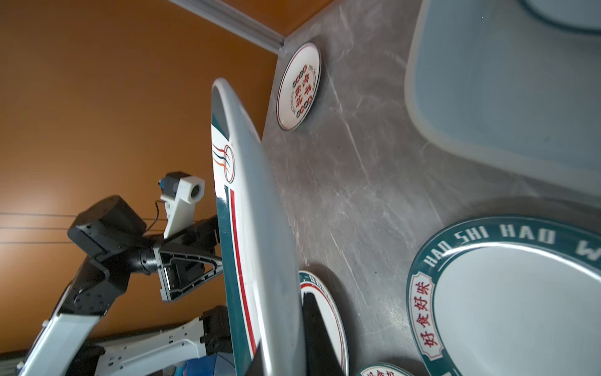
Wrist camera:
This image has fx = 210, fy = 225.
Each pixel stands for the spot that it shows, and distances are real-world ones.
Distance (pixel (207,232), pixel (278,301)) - 30.9 centimeters
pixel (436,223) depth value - 24.7 centimeters
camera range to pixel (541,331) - 17.4 centimeters
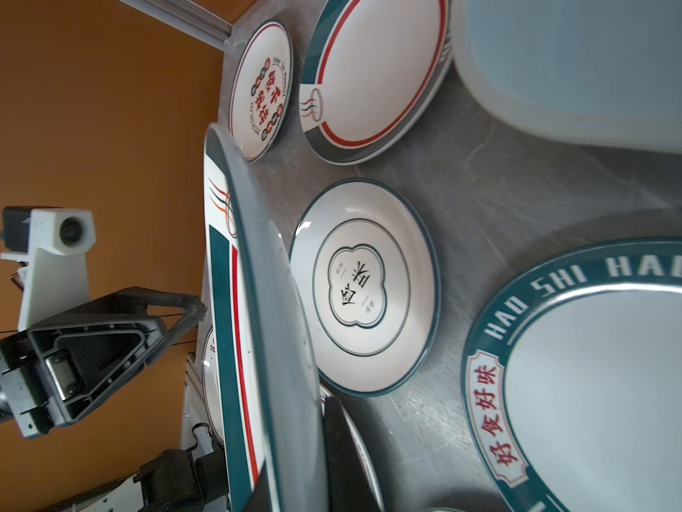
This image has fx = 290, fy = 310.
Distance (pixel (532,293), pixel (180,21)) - 75.9 centimeters
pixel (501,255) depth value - 22.1 centimeters
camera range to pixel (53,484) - 55.6 centimeters
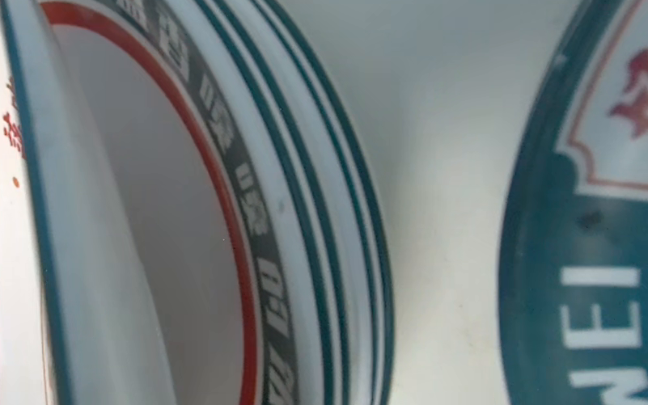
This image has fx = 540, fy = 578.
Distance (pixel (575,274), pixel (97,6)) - 10.8 centimeters
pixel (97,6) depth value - 11.7 centimeters
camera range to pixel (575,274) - 11.0 centimeters
